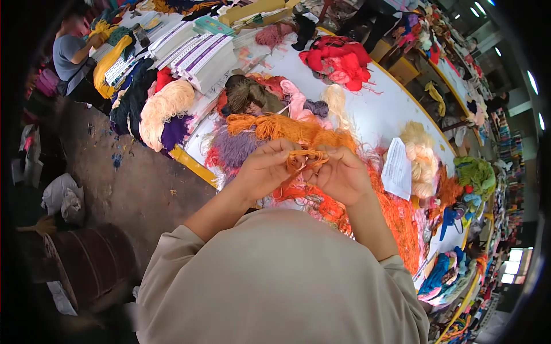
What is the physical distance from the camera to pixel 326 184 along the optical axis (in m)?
0.32

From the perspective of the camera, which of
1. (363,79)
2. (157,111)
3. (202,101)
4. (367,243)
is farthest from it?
(363,79)

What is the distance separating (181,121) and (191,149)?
0.465 feet

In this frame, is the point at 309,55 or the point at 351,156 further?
the point at 309,55

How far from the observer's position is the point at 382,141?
2.762ft

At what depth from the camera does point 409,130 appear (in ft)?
2.86

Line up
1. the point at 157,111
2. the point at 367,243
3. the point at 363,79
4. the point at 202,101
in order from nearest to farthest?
1. the point at 367,243
2. the point at 157,111
3. the point at 202,101
4. the point at 363,79

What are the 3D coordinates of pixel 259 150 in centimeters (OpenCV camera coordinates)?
(-3.8, -4.2, 31.1)

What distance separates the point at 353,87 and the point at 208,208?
0.93m

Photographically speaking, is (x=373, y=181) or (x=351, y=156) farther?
(x=373, y=181)

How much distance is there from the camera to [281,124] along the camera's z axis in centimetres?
58.1

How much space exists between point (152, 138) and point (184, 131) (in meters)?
0.16

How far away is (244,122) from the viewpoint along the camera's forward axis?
0.61 meters

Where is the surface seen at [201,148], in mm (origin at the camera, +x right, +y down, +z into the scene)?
(-343, -111, 702)

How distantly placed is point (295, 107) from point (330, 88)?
343 millimetres

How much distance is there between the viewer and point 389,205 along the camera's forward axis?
0.74 meters

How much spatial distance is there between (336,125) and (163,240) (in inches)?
31.77

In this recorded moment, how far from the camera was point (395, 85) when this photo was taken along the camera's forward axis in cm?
91.4

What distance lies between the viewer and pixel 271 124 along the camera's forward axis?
0.57 meters

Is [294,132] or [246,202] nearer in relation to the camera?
[246,202]

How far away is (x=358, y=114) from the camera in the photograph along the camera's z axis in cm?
83.7

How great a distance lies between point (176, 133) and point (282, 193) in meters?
0.53

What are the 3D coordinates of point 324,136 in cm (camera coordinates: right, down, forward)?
(18.7, -16.3, 73.5)
